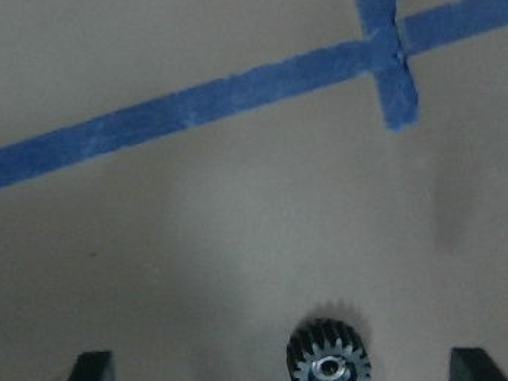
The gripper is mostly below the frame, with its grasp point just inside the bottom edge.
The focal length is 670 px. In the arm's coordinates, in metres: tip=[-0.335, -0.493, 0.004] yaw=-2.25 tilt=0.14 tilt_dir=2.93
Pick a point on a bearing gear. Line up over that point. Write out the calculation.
Bearing gear: pixel (328, 359)
Going straight down, the gripper lands at: (265, 317)
Offset right in the image ≈ 0.017 m
Offset up in the image ≈ -0.011 m
Image right, in the arm's axes = (cos(yaw), sin(yaw)) = (cos(-2.25), sin(-2.25)) = (-0.628, -0.778)
Image up, in the arm's axes = (-sin(yaw), cos(yaw)) = (0.778, -0.628)
Move = offset right · image right + offset up · image up = 0.017 · (-0.628, -0.778) + (-0.011) · (0.778, -0.628) = (-0.019, -0.006) m
Target = tip + move = (-0.335, -0.493) + (-0.019, -0.006) = (-0.354, -0.499) m
Length of the move = √((-0.019)² + (-0.006)²) = 0.01992 m
Lined up to begin with (within 0.02 m)? 0.01992 < 0.02, so yes
